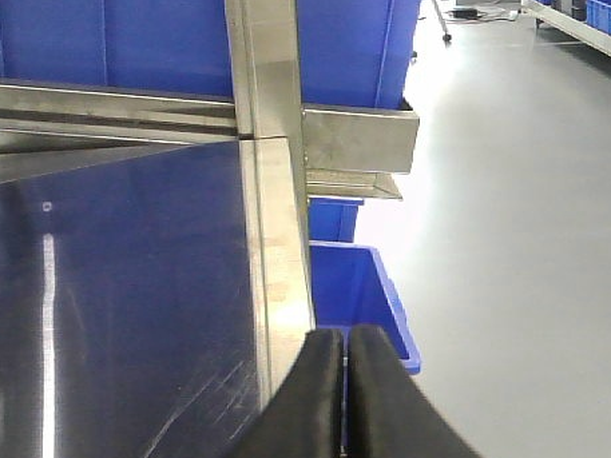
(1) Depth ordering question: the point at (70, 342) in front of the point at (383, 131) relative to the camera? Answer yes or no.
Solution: Yes.
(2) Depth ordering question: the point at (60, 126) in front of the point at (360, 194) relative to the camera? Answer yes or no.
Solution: Yes.
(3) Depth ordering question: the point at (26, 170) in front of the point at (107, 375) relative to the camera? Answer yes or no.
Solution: No.
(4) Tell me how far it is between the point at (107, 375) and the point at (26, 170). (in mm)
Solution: Somewhere around 314 mm.
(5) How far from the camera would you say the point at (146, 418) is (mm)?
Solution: The depth is 332 mm.
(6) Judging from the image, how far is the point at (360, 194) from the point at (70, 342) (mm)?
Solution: I'd say 458 mm.
